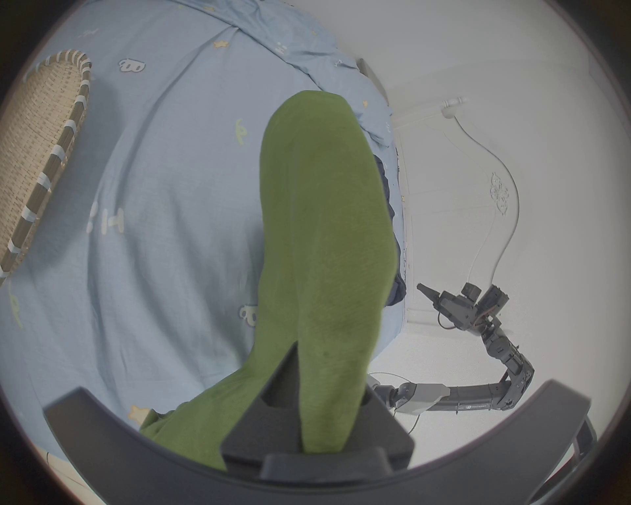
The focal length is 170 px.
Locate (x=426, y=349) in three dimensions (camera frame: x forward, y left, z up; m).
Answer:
(0.755, -0.612, -0.531)

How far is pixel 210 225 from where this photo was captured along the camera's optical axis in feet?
0.660

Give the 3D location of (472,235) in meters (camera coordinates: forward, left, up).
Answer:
(0.666, -0.789, 0.085)

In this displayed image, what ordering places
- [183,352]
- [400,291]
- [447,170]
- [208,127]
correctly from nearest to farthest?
[183,352], [208,127], [400,291], [447,170]

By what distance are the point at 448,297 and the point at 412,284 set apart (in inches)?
24.15

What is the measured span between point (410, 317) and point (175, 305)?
1029 mm

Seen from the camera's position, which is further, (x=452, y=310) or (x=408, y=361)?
(x=408, y=361)

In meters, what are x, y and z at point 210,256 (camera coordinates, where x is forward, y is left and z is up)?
(0.200, 0.136, -0.005)

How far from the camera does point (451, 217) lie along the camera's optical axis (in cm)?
74.6

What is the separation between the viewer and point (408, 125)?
0.910 m

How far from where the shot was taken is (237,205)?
0.757 feet

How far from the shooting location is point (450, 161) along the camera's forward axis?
739mm

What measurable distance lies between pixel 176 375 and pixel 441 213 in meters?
1.131

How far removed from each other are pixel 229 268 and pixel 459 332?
1042mm

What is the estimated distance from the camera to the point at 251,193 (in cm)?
24.7

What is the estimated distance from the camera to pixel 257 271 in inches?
9.89

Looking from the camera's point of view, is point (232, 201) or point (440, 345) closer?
point (232, 201)

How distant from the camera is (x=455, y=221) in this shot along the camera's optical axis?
727mm

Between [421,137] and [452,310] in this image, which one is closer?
[452,310]

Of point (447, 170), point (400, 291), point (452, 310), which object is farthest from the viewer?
point (447, 170)

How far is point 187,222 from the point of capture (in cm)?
17.9

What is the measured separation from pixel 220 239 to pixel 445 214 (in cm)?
101.3

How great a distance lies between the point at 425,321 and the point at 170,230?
1.071 meters
